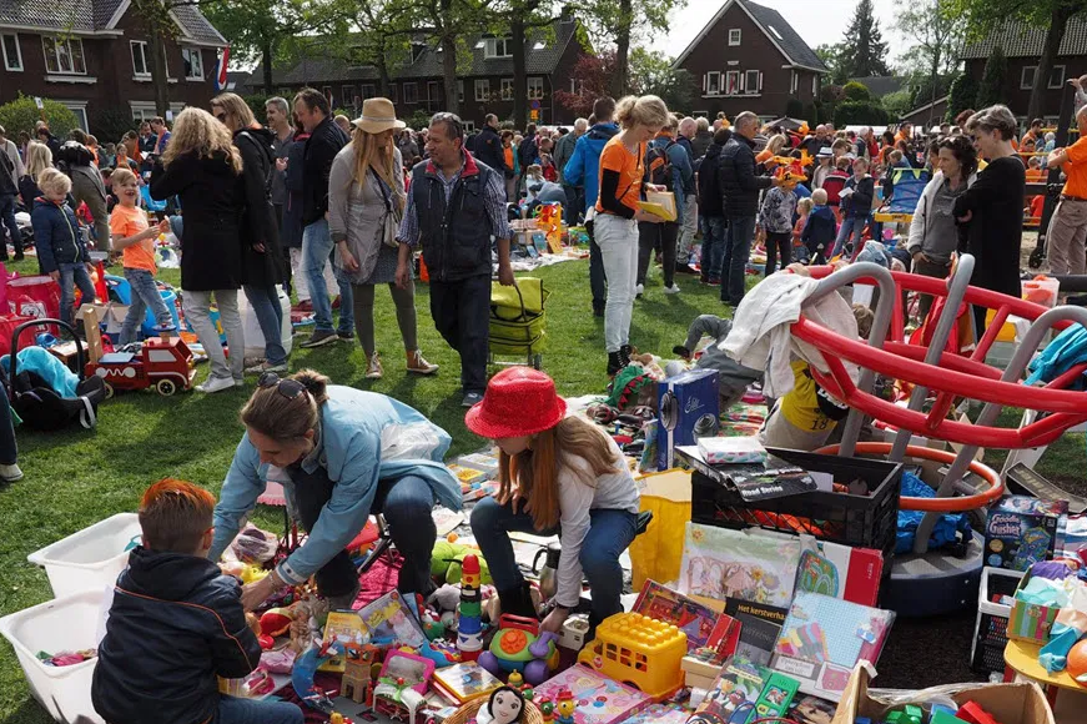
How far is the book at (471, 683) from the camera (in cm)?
342.2
